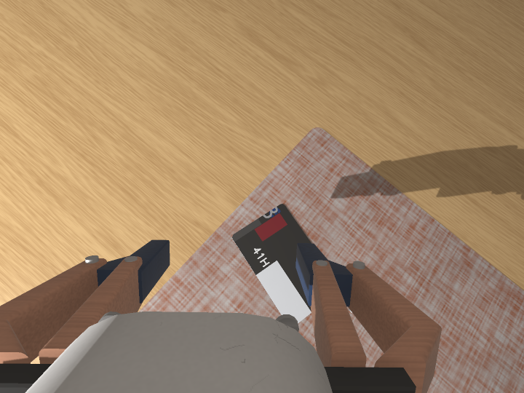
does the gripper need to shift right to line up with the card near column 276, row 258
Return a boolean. true
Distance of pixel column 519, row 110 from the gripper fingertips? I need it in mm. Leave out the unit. 371
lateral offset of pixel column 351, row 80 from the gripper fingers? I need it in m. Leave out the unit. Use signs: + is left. -0.115
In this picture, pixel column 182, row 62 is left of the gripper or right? left
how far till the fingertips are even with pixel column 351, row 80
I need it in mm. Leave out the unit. 173
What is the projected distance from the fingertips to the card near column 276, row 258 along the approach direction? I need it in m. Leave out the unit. 0.078
